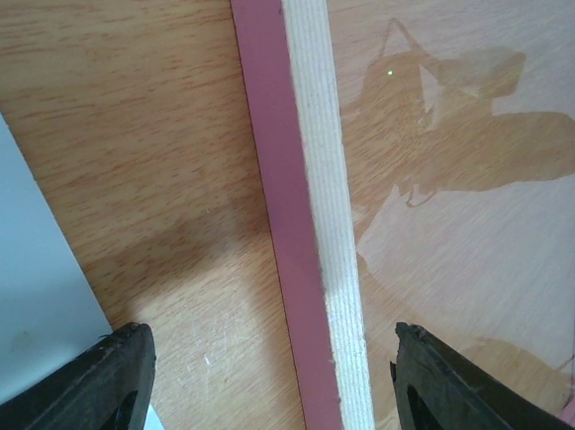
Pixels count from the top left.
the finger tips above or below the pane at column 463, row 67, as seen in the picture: below
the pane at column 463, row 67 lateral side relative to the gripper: right
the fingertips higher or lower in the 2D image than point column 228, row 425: higher
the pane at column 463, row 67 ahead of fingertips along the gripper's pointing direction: 12.1 cm
